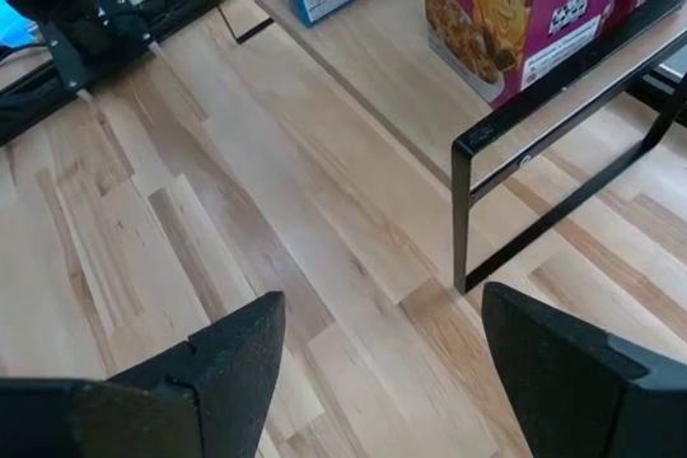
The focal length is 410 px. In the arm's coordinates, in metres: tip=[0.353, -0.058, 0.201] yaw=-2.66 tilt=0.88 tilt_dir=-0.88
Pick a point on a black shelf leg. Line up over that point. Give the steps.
Black shelf leg: pixel (461, 210)
Going straight down, the gripper lands at: (433, 394)
Error right in the image: about 0.028 m
Error up in the image: about 0.067 m
Image right, in the arm's axes = (cos(yaw), sin(yaw)) = (cos(-2.66), sin(-2.66)) = (-0.886, -0.463)
Image up, in the arm's axes = (-sin(yaw), cos(yaw)) = (0.463, -0.886)
Move = error right * image right + error up * image up = 0.028 * (-0.886, -0.463) + 0.067 * (0.463, -0.886) = (0.006, -0.072) m
New position = tip + move = (0.353, -0.058) + (0.006, -0.072) = (0.359, -0.130) m
Distance to move = sqrt(0.006^2 + (-0.072)^2) = 0.072 m
Lined up to begin with (within 0.02 m)? 0.072 >= 0.02, so no
